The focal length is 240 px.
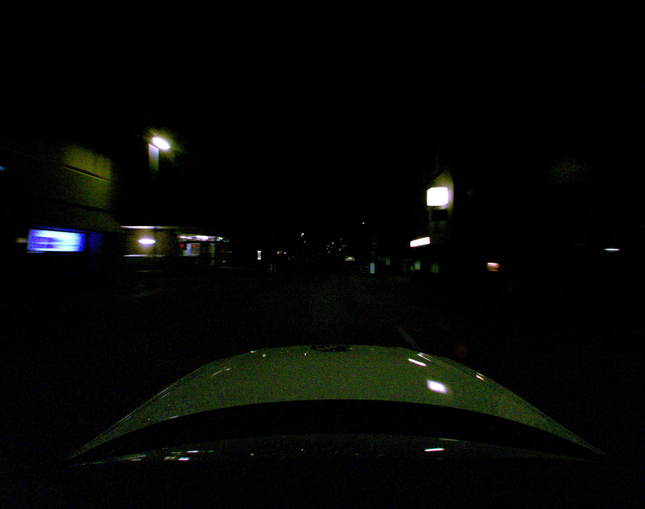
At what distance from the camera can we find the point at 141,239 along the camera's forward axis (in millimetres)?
20142

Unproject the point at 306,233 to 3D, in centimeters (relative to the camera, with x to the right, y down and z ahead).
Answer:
(-364, -345, 4388)

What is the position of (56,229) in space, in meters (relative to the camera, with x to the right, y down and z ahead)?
(-9.21, -0.80, 8.23)

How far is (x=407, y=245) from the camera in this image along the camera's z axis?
61.1 feet

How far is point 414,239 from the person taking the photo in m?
16.8

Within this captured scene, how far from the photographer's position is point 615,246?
474 centimetres

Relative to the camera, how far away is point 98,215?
9.32 meters

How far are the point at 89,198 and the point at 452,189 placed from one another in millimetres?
14930

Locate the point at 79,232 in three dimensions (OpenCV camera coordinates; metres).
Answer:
(-9.20, -0.74, 8.97)

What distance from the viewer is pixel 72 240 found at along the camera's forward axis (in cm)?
880

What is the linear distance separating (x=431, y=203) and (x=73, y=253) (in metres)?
17.1

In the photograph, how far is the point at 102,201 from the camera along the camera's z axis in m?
9.61

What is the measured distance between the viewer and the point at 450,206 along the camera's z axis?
439 inches

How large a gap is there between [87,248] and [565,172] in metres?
15.7

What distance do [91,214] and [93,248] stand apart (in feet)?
6.06

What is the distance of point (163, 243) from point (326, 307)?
18.8 metres

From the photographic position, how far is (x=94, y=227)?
28.4 ft

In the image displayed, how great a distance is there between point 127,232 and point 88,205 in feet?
4.86
